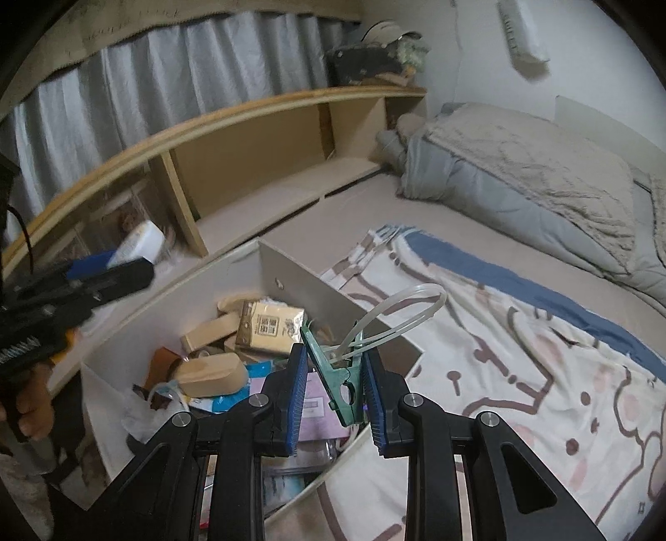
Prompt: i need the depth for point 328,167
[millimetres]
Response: Roughly 859 millimetres from the viewpoint.

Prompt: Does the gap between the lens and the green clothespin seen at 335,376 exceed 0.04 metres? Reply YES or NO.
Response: YES

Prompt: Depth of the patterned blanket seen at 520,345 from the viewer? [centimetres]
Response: It's roughly 30.0 centimetres from the lens.

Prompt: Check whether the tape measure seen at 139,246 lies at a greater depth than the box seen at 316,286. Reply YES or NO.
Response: NO

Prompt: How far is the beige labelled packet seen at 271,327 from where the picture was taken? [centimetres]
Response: It's about 27.6 centimetres away.

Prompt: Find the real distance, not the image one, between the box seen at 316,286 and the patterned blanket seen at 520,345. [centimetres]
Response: Around 30.7 centimetres, point to point.

